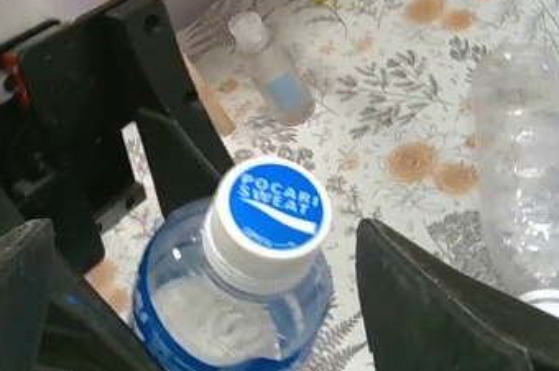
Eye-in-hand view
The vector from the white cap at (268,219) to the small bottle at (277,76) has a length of 41.5 centimeters.
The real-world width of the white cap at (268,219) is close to 2.8 centimeters.
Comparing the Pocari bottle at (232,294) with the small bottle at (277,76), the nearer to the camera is the Pocari bottle.
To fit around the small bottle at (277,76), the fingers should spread 3.6 centimeters.
